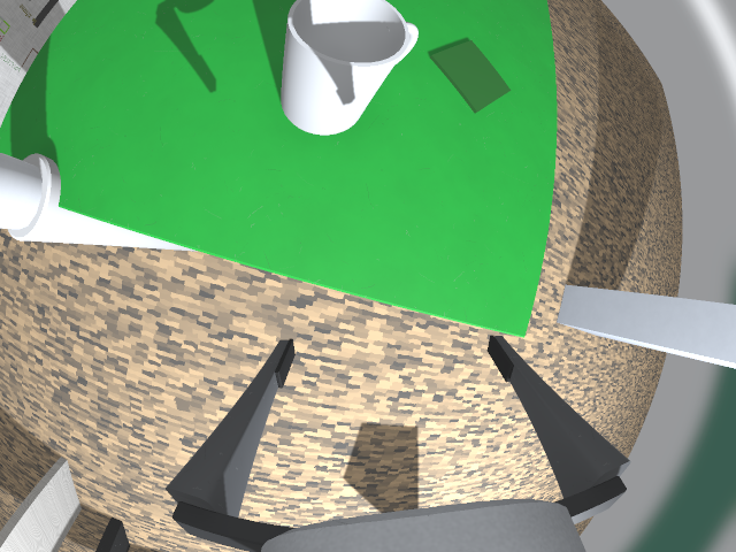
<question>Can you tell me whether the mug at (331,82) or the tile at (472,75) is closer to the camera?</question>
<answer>mug</answer>
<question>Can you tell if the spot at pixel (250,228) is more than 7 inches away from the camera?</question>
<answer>Yes</answer>
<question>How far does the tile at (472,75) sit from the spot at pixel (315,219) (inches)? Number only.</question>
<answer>10.3</answer>
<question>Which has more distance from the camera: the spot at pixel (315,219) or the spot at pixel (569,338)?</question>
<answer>spot at pixel (569,338)</answer>
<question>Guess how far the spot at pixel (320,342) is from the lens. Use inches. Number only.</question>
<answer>38.5</answer>
